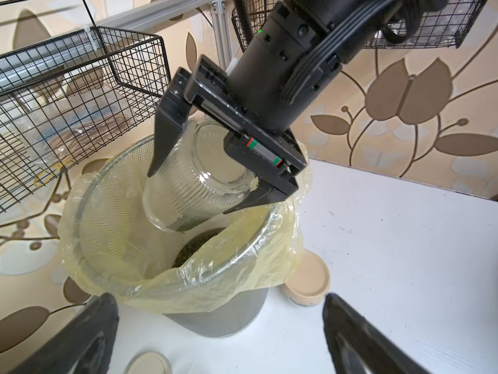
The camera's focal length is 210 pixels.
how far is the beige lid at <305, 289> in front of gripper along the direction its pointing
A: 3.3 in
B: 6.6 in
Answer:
B
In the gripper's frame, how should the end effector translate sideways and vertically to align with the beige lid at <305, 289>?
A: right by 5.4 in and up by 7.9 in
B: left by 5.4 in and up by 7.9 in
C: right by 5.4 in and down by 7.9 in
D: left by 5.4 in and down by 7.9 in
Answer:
C
